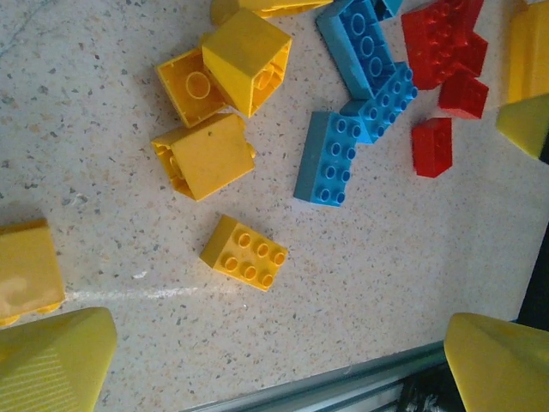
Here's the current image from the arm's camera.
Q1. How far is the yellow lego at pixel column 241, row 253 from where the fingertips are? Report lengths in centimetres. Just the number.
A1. 11.4

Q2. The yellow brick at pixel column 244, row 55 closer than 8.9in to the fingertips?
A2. yes

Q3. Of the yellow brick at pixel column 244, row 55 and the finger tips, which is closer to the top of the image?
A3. the yellow brick at pixel column 244, row 55

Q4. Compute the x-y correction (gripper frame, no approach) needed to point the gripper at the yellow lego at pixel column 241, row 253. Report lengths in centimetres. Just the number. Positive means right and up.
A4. [-2.3, -4.7]

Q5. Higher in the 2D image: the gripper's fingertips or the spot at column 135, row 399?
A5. the gripper's fingertips

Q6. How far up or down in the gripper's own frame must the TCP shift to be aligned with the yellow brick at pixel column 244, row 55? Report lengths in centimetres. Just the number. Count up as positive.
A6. 6.5

